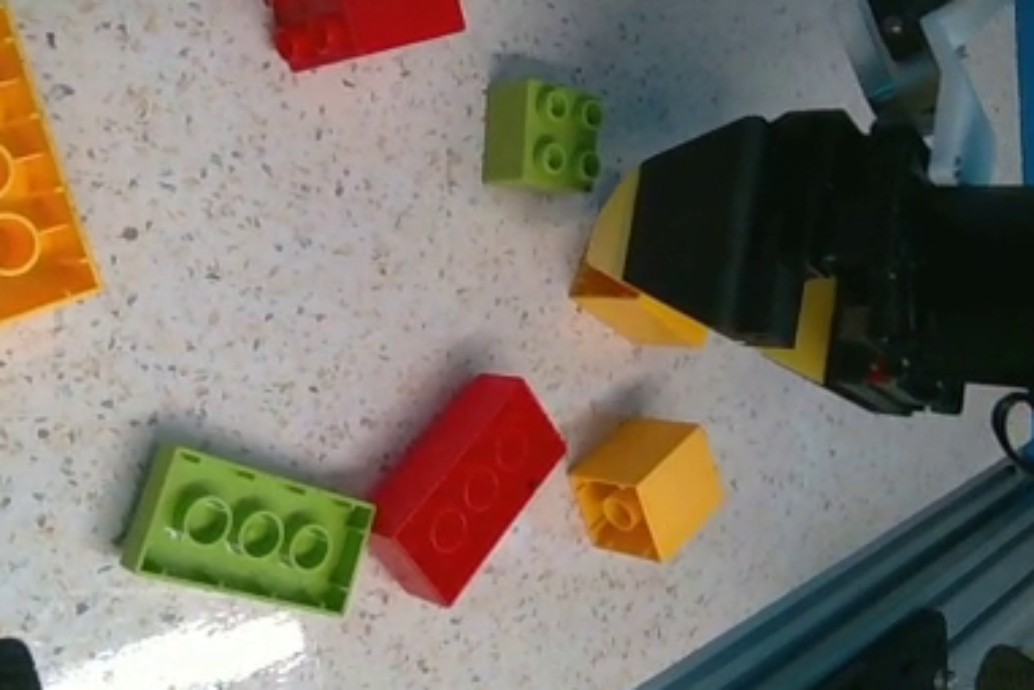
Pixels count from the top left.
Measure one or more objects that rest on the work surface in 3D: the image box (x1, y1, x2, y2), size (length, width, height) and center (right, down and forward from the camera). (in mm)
red toy brick: [371, 373, 566, 606], [66, 33, 24], [-20, 41, 314] mm

